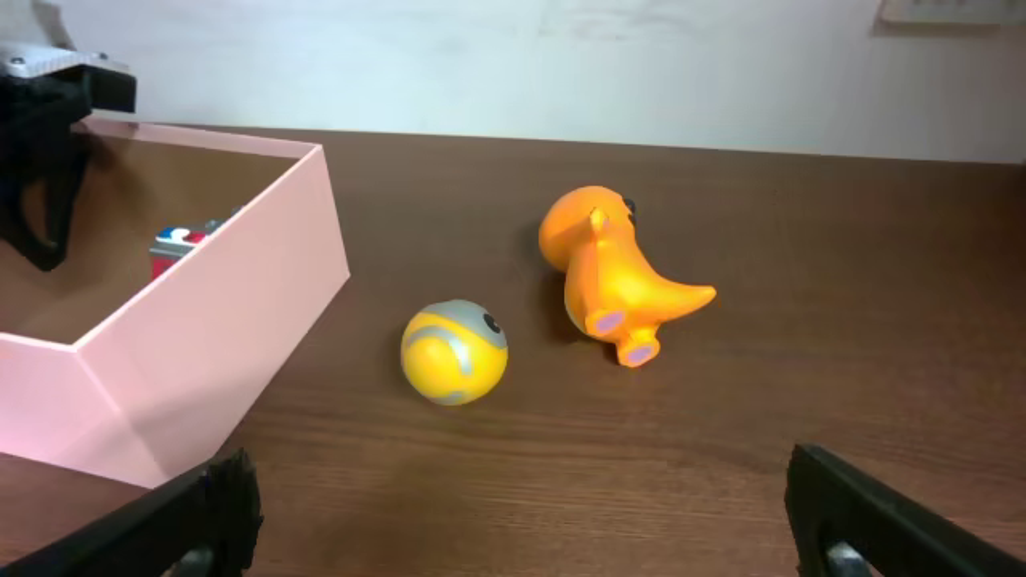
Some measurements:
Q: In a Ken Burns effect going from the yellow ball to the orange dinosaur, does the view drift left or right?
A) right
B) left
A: A
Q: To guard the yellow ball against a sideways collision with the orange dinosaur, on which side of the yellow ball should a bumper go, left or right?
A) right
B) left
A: A
